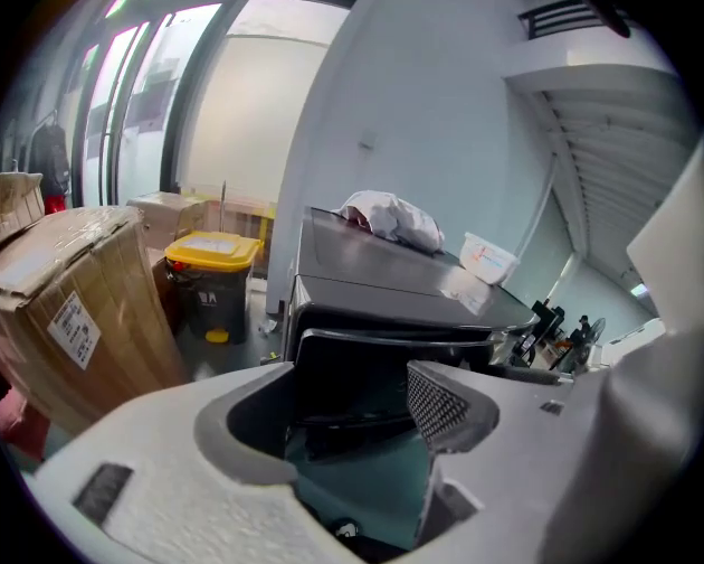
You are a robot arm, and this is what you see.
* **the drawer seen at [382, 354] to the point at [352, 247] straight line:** 15.4 centimeters
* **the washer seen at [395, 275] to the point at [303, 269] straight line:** 9.9 centimeters
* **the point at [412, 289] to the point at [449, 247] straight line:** 126.0 centimeters
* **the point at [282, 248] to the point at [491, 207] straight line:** 160.0 centimeters
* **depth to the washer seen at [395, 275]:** 18.2 centimeters
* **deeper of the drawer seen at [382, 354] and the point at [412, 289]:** the point at [412, 289]
